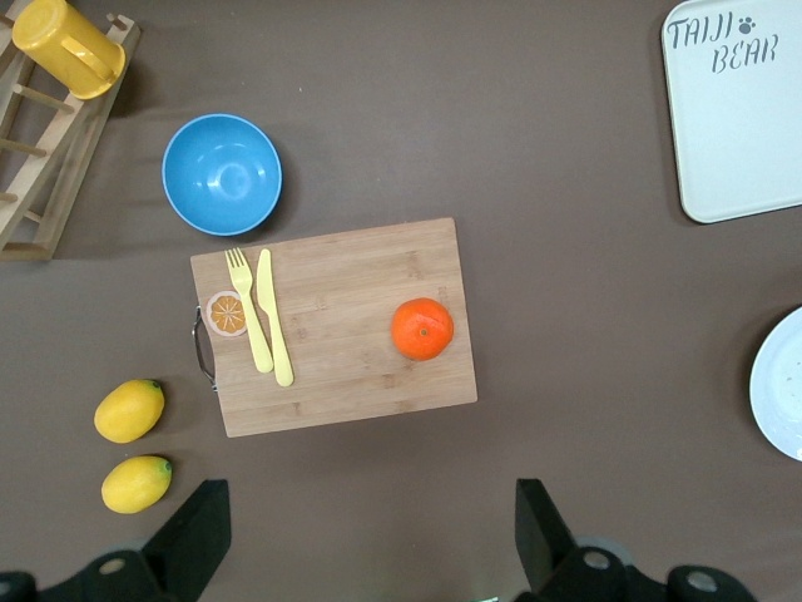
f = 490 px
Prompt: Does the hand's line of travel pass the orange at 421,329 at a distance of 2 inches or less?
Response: Yep

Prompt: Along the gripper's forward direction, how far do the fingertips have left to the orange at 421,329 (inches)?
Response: 15.4 inches

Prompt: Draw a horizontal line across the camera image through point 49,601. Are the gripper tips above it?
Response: Yep

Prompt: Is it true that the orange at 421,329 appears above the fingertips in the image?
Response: Yep

